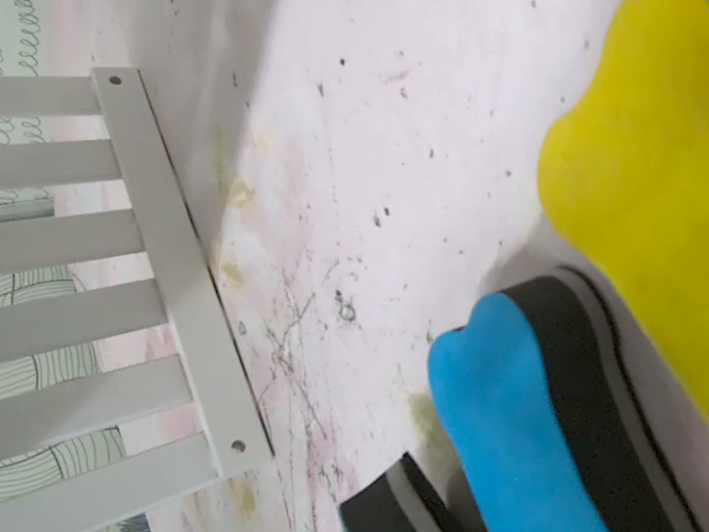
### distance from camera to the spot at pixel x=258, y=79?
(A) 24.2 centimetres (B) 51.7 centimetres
(A)

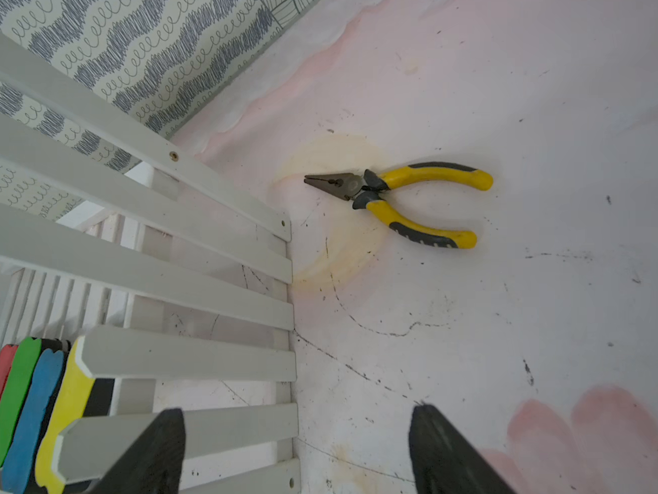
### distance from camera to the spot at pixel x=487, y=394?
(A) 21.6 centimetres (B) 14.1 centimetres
(A)

